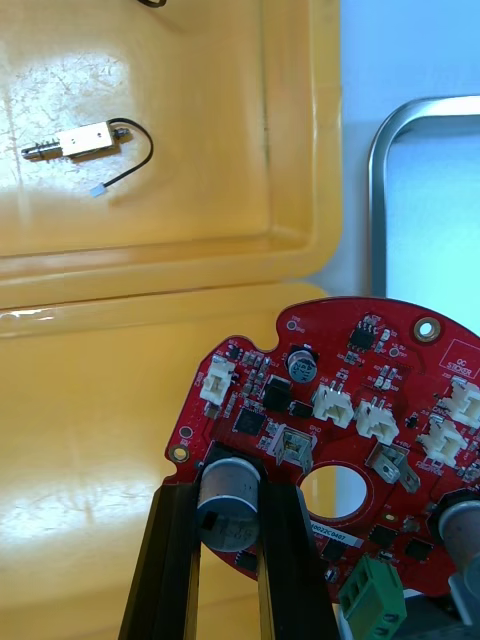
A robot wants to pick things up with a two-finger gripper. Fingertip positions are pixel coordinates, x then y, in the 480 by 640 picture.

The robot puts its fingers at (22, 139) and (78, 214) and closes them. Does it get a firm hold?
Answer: No

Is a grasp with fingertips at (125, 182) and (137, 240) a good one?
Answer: No

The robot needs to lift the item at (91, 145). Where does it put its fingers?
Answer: [[60, 114], [79, 177]]

